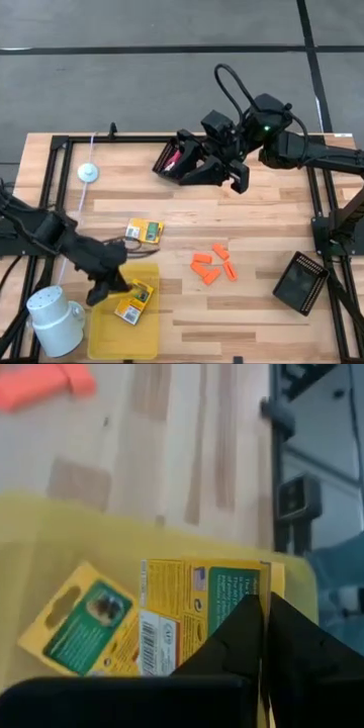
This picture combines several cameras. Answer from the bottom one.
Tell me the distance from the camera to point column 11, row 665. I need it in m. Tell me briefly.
0.233 m or so.
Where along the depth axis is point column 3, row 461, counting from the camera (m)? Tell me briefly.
Somewhere near 0.267 m.
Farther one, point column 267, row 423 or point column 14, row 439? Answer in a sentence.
That would be point column 267, row 423.
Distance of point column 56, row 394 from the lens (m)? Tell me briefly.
About 0.300 m from the camera.
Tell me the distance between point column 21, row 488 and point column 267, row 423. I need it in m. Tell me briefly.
Looks like 0.306 m.
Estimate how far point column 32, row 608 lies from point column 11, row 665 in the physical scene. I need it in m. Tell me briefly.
Just about 0.038 m.
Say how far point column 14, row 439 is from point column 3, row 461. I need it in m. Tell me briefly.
Around 0.022 m, point to point.
